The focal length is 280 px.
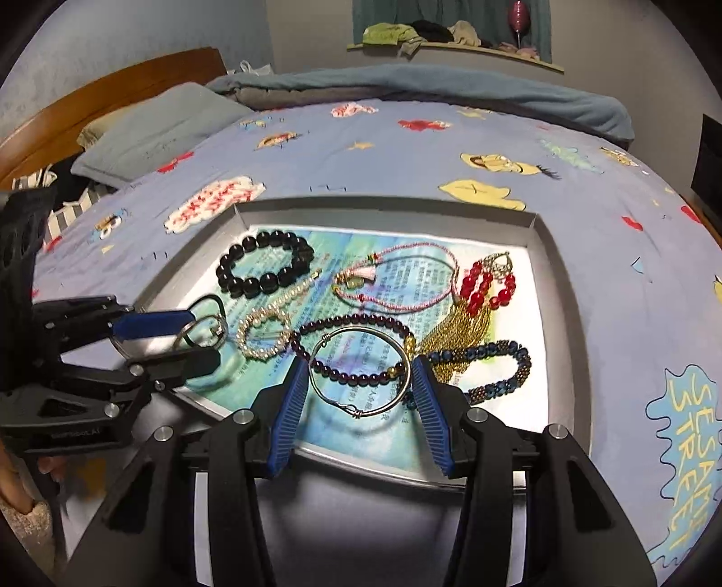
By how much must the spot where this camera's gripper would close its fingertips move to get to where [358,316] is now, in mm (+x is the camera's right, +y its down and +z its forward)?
(0, -23, 48)

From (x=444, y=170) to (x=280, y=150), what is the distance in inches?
13.44

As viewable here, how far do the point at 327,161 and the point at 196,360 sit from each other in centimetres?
37.3

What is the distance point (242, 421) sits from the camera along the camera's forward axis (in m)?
0.073

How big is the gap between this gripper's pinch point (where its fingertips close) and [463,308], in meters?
0.085

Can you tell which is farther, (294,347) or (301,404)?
(294,347)

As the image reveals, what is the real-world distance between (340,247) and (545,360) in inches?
7.03

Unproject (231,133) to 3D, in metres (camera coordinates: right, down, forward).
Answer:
(-0.396, -0.507, 0.695)

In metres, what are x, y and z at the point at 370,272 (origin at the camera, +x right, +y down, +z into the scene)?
(0.009, -0.018, 0.204)

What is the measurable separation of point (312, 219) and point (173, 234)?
21.6 centimetres

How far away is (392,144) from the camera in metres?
0.439

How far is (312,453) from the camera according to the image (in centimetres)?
9.3

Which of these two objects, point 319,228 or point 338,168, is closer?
point 319,228

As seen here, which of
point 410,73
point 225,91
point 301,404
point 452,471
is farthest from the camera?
point 225,91

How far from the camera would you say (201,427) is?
0.430 ft

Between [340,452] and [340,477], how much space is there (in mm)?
13

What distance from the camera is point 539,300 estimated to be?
16.4cm

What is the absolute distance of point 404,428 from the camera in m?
0.124

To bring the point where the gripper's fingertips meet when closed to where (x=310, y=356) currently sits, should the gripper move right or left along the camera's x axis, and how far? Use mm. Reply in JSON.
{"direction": "left", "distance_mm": 29}

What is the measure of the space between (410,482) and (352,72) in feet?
3.909

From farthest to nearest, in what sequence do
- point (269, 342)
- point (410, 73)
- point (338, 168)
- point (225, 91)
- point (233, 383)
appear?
point (225, 91)
point (410, 73)
point (338, 168)
point (269, 342)
point (233, 383)

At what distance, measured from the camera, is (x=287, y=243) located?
9.46 inches

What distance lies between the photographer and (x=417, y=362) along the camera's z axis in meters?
0.117

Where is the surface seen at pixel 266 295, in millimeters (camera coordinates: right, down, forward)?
(-70, -1, 204)

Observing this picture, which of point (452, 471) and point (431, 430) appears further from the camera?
point (431, 430)

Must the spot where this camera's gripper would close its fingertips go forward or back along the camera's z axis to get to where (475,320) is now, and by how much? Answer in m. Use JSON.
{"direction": "forward", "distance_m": 0.034}

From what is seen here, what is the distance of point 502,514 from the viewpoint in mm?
40
